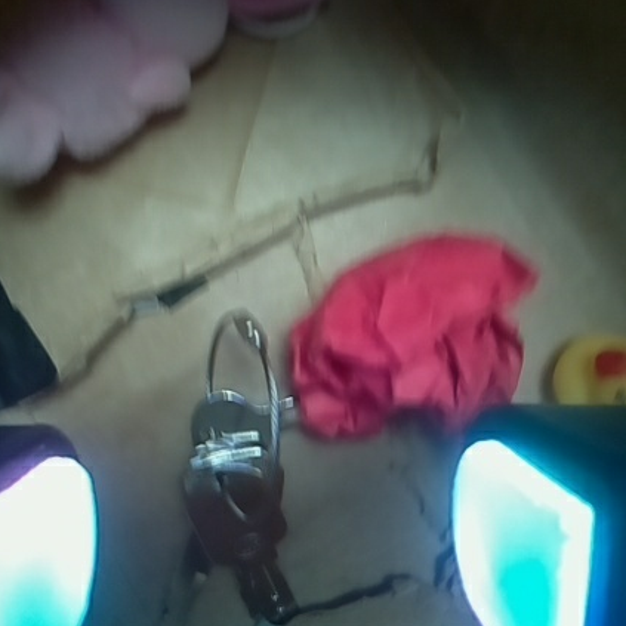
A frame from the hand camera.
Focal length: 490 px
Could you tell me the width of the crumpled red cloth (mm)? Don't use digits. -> Thirty-six millimetres
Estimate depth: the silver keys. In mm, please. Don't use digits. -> One hundred thirty-one millimetres
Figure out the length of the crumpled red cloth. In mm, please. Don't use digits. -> Fifty-four millimetres
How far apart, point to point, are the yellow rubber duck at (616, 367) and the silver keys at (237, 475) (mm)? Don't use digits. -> Ninety-eight millimetres
